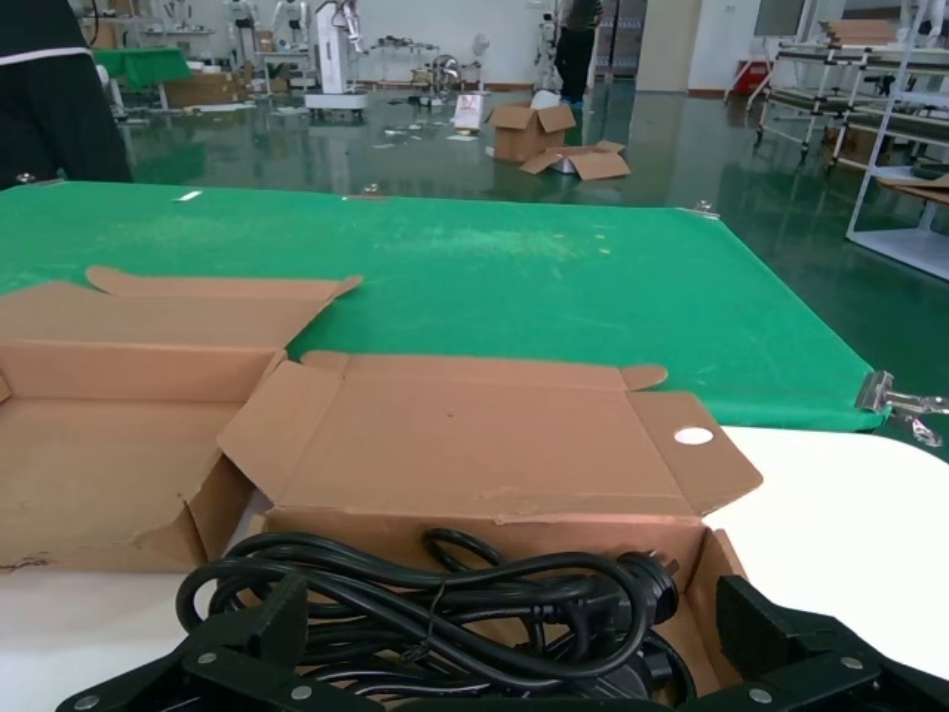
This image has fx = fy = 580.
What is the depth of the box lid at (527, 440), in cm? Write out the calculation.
Physical span ~ 31.2 cm
Edge pixels: (226, 427), (736, 450)
Span in pixels = sqrt((736 - 226)**2 + (450 - 427)**2) = 511 px
Distance = focal length * physical span / span in pixels = 580 * 31.2 / 511 = 35.4 cm
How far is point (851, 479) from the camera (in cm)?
41.1
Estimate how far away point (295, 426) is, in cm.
37.8
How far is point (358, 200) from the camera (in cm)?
94.5
